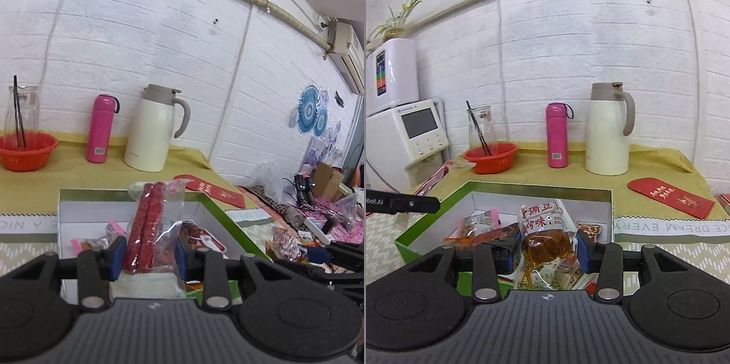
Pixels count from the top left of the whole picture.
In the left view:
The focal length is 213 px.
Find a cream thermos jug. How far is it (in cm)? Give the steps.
Location: (152, 130)
Opposite edges: (142, 171), (172, 88)
Span in the image = √((172 − 142)² + (171 − 88)²) = 88 px
Real span ≈ 26.4 cm
Depth = focal length × real span ÷ span in the image = 213 × 26.4 ÷ 88 = 63.9 cm
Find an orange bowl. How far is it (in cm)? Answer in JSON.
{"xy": [26, 153], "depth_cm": 41.5}
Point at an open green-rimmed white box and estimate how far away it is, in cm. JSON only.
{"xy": [202, 195], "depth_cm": 43.0}
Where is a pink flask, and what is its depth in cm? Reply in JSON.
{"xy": [100, 129], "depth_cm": 57.8}
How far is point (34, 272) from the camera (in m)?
0.079
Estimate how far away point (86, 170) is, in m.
0.557
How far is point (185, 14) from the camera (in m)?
0.538
